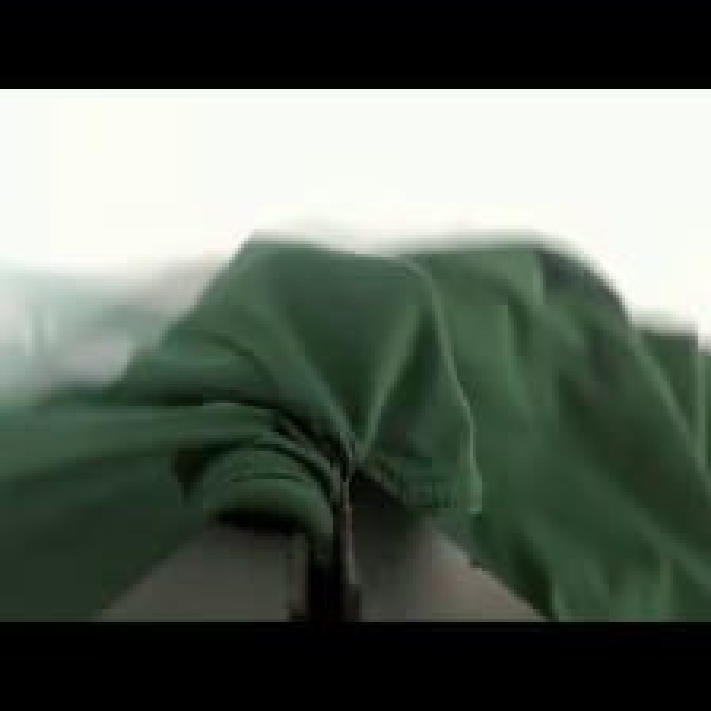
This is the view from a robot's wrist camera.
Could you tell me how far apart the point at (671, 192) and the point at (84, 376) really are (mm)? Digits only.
319
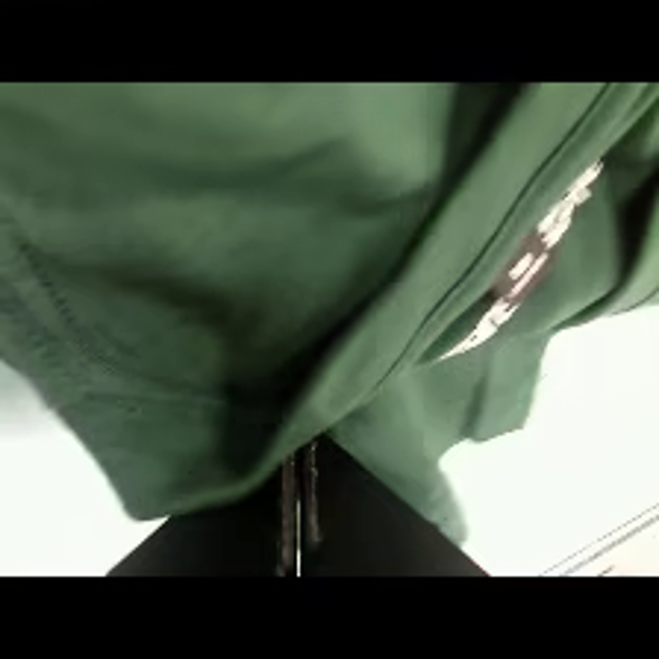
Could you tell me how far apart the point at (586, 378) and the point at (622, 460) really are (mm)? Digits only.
112
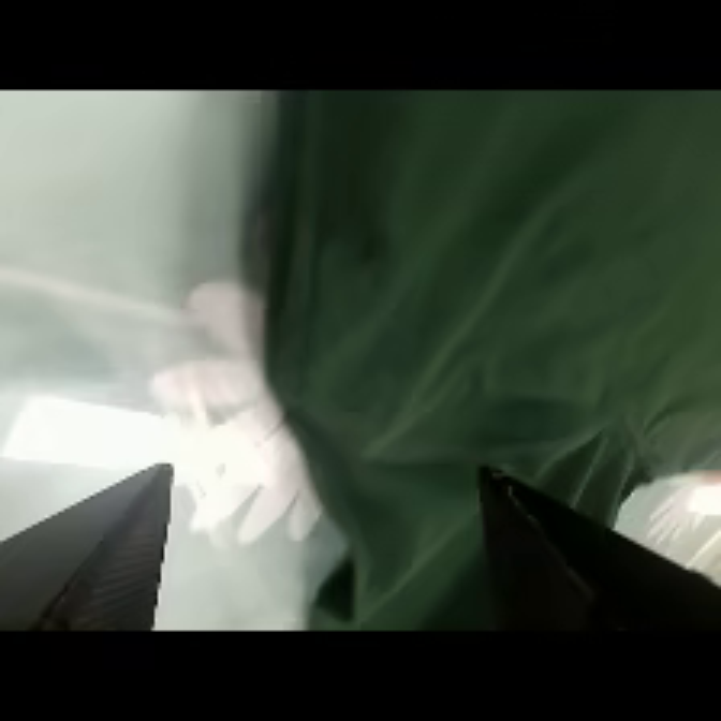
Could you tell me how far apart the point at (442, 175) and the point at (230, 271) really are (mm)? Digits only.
60
